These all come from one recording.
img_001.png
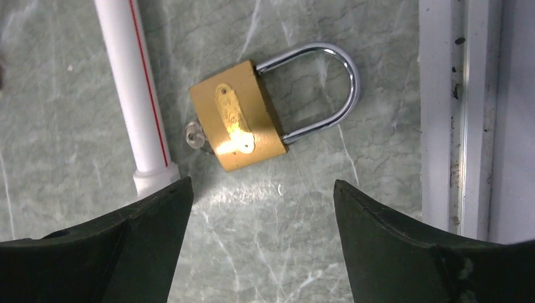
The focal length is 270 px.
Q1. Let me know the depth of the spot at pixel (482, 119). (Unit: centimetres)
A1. 17.6 cm.

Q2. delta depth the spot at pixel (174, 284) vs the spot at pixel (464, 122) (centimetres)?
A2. 9.9 cm.

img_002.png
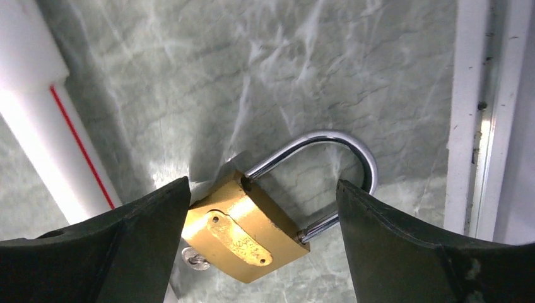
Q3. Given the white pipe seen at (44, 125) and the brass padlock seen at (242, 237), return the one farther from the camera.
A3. The brass padlock.

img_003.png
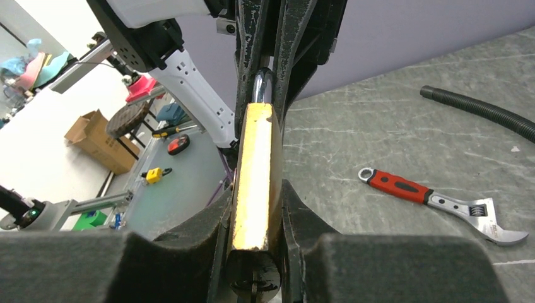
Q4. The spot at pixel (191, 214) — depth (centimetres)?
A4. 68.7 cm.

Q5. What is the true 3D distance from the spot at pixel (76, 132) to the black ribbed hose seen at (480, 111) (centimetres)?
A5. 295.0 cm.

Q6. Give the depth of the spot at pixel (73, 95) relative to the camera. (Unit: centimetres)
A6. 266.1 cm.

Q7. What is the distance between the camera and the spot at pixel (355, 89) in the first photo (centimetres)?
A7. 17.4 cm.

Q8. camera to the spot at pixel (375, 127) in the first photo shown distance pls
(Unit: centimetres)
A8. 18.0 cm.

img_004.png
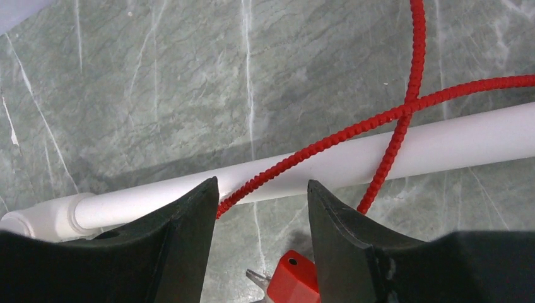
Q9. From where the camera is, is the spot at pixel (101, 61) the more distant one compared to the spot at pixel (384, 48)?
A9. Yes.

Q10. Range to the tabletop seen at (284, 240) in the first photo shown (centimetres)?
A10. 22.4 cm.

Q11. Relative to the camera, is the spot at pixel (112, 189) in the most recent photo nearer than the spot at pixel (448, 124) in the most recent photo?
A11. No.

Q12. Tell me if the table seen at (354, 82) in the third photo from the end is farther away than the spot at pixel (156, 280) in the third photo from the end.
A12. Yes.

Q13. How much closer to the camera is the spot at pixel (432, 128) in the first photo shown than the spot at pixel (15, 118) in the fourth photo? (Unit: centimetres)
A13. 7.8 cm.

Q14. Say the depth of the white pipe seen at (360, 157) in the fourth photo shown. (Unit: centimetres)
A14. 14.4 cm.

